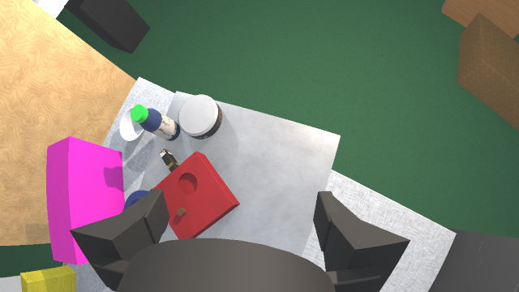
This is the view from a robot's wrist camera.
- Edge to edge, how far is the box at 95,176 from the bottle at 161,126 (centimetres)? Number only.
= 12.6
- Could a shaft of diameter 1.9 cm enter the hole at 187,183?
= Yes
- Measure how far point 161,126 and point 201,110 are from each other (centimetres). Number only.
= 8.1
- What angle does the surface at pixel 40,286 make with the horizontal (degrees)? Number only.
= 90
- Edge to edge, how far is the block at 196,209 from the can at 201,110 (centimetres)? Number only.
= 3.0
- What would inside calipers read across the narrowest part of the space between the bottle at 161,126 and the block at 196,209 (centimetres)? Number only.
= 7.0
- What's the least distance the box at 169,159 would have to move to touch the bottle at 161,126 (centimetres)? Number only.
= 2.1
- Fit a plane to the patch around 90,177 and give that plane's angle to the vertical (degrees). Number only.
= 0
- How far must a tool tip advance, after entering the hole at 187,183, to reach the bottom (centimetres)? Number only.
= 0.8
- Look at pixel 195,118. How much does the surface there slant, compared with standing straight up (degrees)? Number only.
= 90
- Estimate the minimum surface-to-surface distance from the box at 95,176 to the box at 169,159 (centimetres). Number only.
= 12.5
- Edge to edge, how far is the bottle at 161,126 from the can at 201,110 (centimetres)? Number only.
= 1.2
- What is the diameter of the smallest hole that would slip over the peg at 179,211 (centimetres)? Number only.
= 1.3
